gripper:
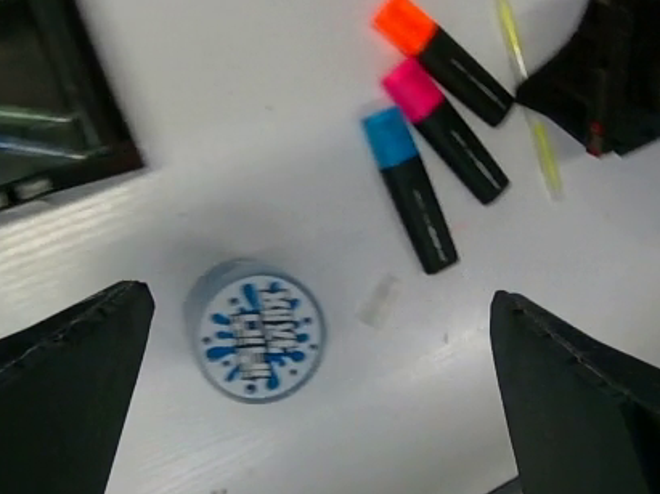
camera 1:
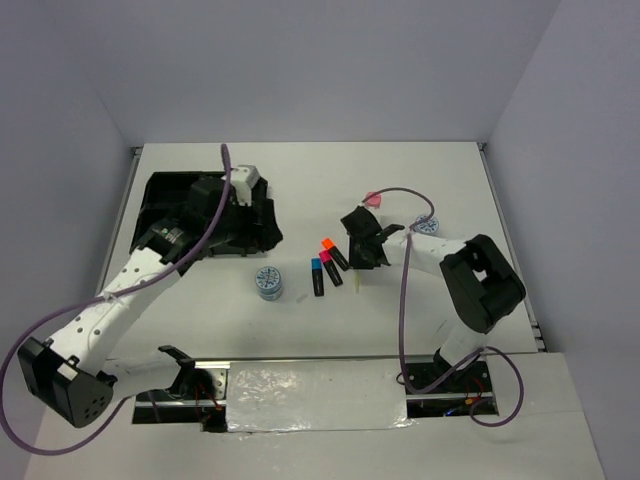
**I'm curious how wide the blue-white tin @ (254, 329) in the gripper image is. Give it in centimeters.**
6.4cm

